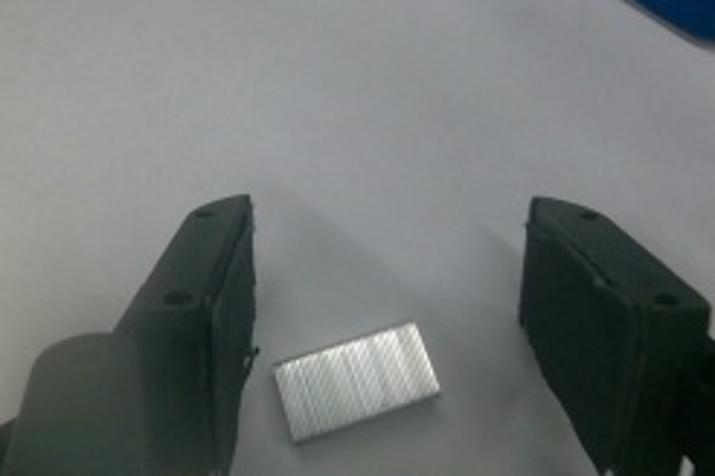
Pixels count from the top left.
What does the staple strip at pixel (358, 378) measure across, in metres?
0.013 metres
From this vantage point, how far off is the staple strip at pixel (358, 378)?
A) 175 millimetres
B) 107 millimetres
B
